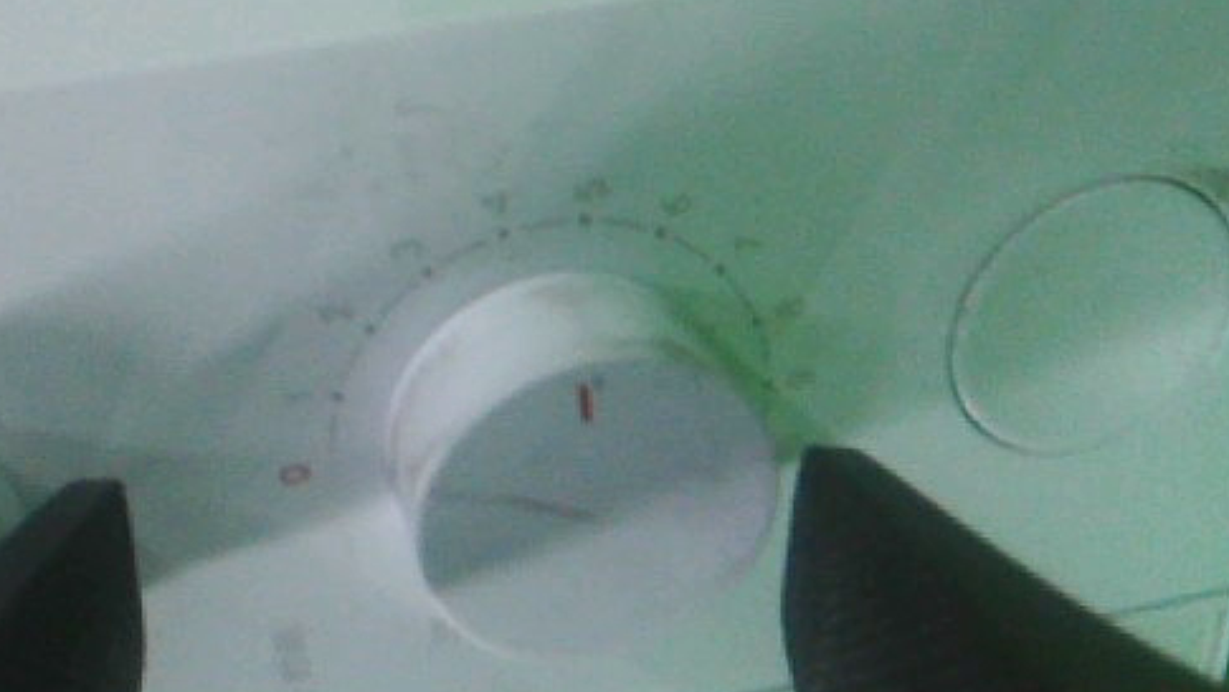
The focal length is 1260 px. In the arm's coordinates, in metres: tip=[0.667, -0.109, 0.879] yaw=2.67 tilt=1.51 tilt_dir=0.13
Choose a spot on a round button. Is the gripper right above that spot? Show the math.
Round button: at (1095, 313)
Where the gripper would land: (445, 556)
Error right in the picture: about -0.023 m (as if seen from straight overhead; perspective puts the point's pixel right of the landing spot)
Error up in the picture: about -0.002 m
Picture right, in the arm's axes = (cos(yaw), sin(yaw)) = (cos(2.67), sin(2.67)) = (-0.891, 0.454)
Picture up, in the arm's axes = (-sin(yaw), cos(yaw)) = (-0.454, -0.891)
Move = error right * picture right + error up * picture up = -0.023 * (-0.891, 0.454) + (-0.002) * (-0.454, -0.891) = (0.021, -0.009) m
Goal = tip + move = (0.667, -0.109) + (0.021, -0.009) = (0.688, -0.118) m
Distance to move = sqrt(0.021^2 + (-0.009)^2) = 0.023 m
Lined up (within 0.02 m)? 0.023 >= 0.02, so no
